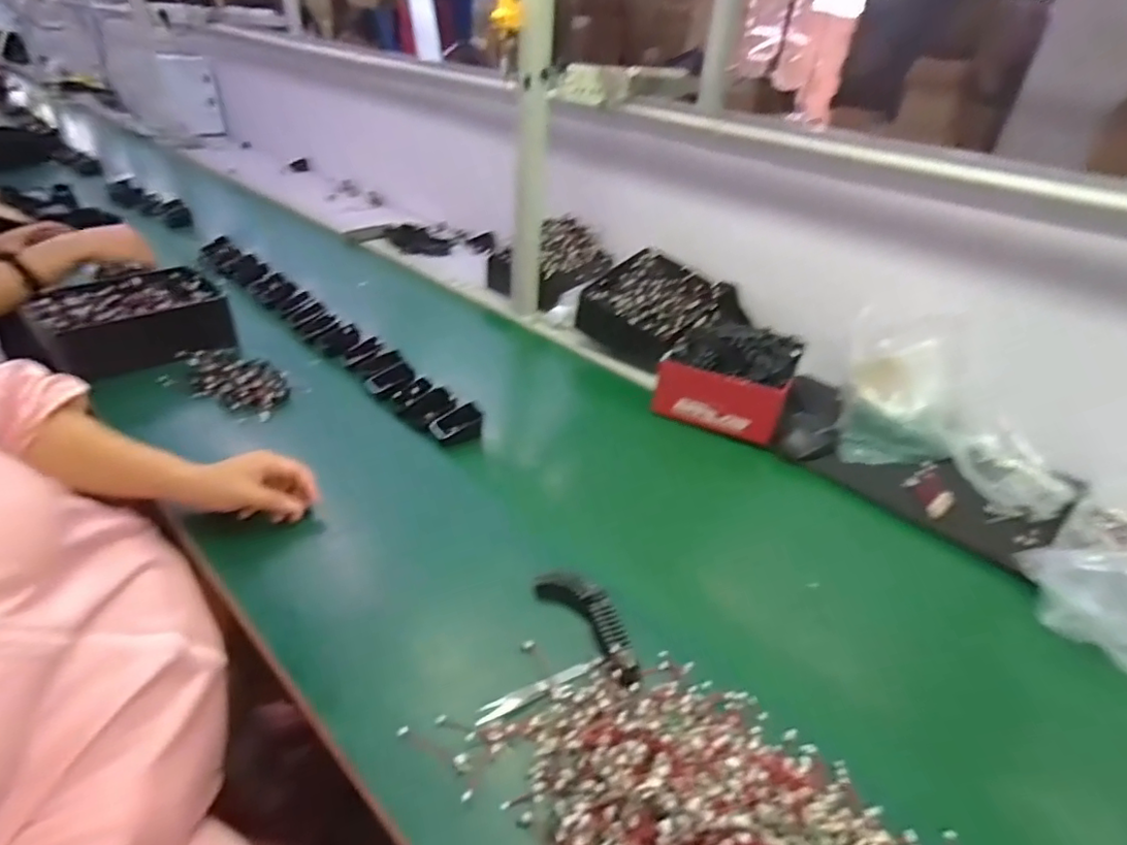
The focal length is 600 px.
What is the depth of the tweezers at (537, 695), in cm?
53.7
